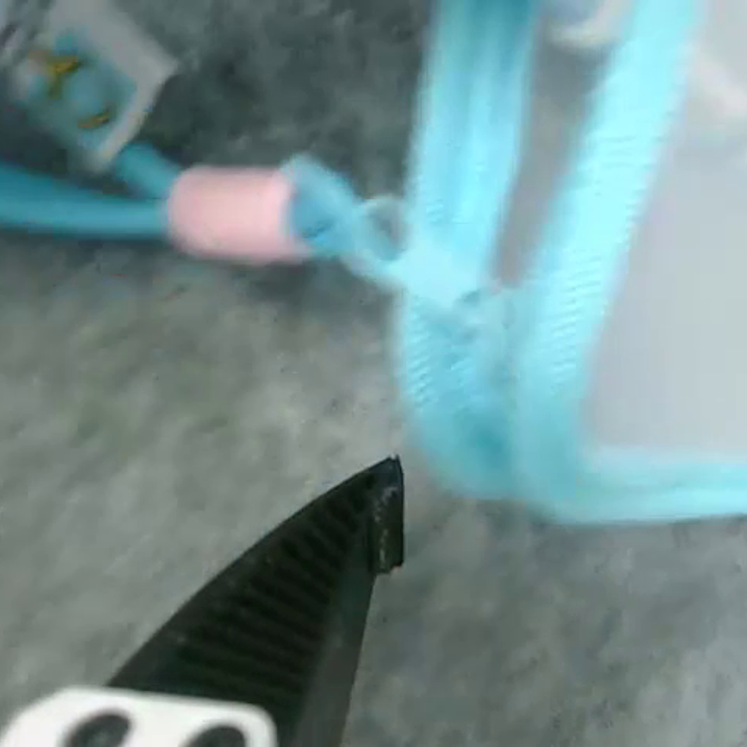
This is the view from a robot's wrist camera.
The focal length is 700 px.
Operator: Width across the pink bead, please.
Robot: A gripper closing on the pink bead needs an opening of about 1.0 inches.
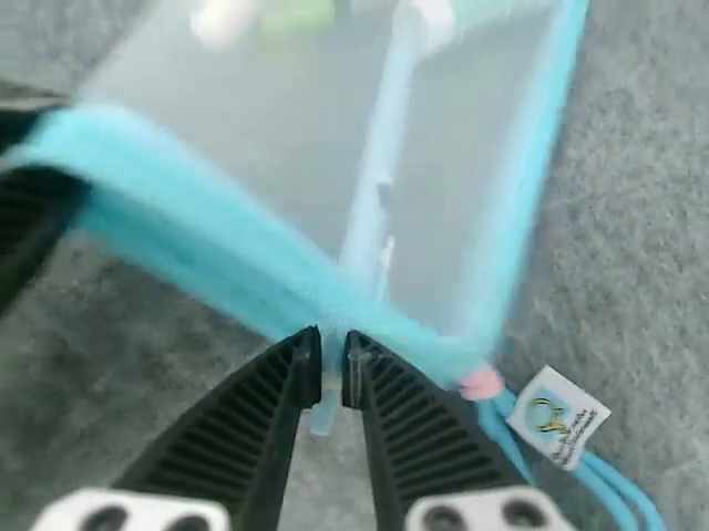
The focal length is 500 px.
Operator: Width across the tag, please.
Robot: A gripper closing on the tag needs an opening of about 1.3 inches.
